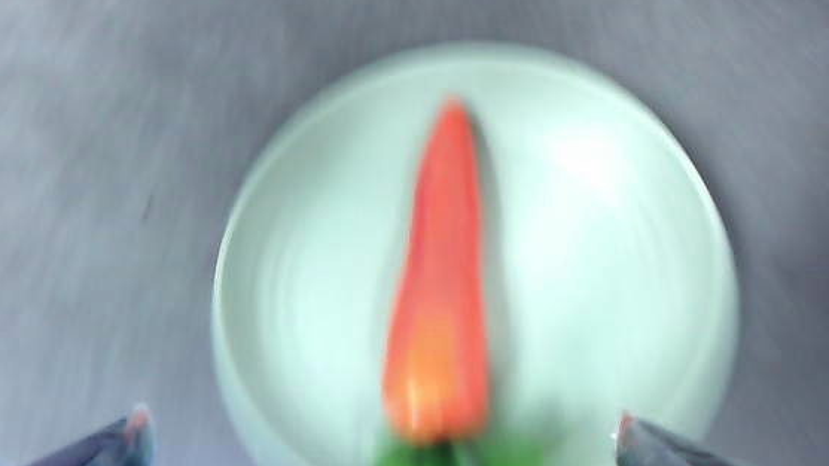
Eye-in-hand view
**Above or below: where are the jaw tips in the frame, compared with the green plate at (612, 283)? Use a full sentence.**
In the frame, the jaw tips are below the green plate at (612, 283).

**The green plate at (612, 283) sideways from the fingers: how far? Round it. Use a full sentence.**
The lateral move that lines the hand up with the green plate is 4 in right.

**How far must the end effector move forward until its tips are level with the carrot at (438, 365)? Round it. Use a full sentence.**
The axial distance from the jaws to the carrot is 4 in.

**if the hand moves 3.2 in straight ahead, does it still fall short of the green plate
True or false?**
True

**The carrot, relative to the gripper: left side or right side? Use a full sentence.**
To reach the carrot, the hand has to go right.

